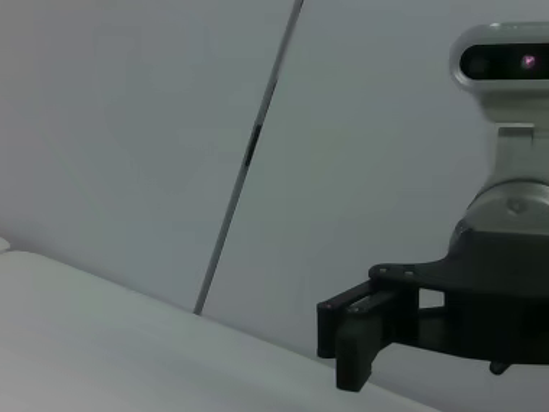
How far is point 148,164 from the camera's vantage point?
891 mm

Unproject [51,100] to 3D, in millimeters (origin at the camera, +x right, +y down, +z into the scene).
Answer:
(-234, -111, 909)

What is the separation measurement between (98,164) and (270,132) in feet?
0.610

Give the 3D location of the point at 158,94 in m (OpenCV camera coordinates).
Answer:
(-0.117, -0.113, 0.882)

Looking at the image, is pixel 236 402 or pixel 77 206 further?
pixel 77 206

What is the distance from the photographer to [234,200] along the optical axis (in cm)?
87.4

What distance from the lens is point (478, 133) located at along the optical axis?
2.687 feet

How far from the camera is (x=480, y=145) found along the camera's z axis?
0.820 meters

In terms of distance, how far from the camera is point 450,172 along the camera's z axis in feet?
2.715

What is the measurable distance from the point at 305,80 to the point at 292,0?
0.251 feet

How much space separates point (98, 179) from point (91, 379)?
312 mm

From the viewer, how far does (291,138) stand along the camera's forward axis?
2.810 feet

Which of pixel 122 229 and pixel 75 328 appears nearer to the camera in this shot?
pixel 75 328

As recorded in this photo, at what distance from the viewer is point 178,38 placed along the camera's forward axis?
0.873m

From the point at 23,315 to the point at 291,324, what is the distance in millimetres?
272

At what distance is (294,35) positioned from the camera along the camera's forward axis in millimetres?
847

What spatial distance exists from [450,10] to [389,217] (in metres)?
0.196

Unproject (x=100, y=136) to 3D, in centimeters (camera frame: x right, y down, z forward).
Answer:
(-18.0, -7.2, 90.0)

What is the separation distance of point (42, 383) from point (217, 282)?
30.4cm

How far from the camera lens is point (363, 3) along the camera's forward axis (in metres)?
0.831
